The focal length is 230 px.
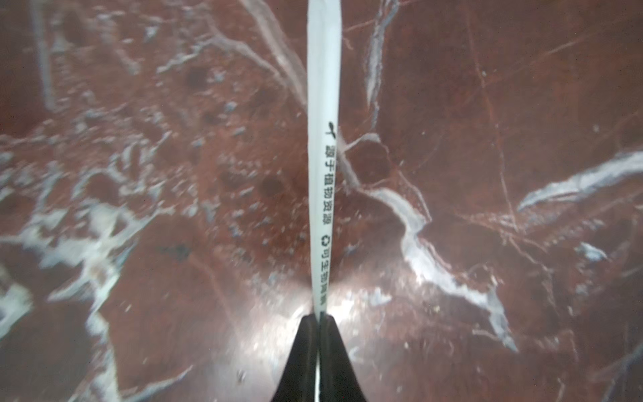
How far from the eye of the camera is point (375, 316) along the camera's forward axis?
116 mm

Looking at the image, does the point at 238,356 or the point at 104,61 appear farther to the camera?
the point at 238,356

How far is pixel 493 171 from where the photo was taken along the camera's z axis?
0.10 metres

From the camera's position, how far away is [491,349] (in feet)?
0.39

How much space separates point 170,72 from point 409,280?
143 millimetres

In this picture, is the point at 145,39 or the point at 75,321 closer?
the point at 145,39

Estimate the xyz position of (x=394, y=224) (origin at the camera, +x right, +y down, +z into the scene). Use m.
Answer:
(0.037, 0.012, 0.109)

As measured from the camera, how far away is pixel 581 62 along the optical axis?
99 mm

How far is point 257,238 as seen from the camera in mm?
110

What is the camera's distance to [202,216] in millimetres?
108

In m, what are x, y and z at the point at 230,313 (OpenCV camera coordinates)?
(-0.044, 0.055, 0.116)

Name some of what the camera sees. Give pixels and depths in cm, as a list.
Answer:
- red marble table (487, 104): 10.1 cm

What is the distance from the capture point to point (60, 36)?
0.317 ft

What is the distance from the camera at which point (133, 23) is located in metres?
0.10

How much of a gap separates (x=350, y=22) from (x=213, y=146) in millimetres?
78

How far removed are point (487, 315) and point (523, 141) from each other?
0.08 metres

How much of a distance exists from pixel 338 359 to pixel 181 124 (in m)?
0.11
